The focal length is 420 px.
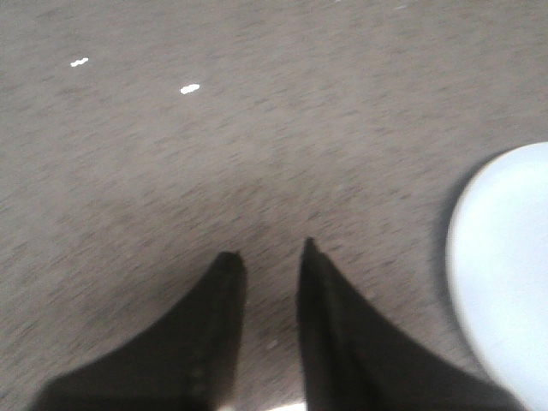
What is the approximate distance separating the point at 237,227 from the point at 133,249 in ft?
0.207

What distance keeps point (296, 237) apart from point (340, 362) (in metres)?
0.182

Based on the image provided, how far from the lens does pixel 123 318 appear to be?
0.238 m

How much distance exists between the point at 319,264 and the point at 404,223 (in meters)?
0.175

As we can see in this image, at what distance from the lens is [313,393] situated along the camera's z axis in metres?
0.098

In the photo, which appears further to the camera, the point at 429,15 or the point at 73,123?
the point at 429,15

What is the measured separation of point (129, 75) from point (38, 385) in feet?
0.638

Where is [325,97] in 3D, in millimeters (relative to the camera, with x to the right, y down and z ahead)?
(36, -63, 296)

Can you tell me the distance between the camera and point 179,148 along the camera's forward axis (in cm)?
27.4

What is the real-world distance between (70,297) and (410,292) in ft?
0.651

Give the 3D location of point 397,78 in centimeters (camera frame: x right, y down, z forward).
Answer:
(8.9, -7.9, 30.7)

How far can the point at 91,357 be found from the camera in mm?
230

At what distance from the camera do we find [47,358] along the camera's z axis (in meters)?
0.228

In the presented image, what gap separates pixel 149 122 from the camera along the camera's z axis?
27.9 cm

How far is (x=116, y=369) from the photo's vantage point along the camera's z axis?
0.064 metres

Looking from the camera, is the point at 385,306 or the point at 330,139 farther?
the point at 330,139

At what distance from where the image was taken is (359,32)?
1.045 ft

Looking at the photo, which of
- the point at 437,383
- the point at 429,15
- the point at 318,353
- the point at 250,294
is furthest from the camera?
the point at 429,15

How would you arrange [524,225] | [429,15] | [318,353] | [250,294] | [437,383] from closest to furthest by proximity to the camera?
1. [437,383]
2. [318,353]
3. [250,294]
4. [524,225]
5. [429,15]

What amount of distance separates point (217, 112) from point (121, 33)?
0.092 meters

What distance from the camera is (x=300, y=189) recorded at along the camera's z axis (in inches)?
10.65

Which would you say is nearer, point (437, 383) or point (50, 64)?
point (437, 383)

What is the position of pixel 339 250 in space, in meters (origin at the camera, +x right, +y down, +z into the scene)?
(0.040, 0.040, 0.260)
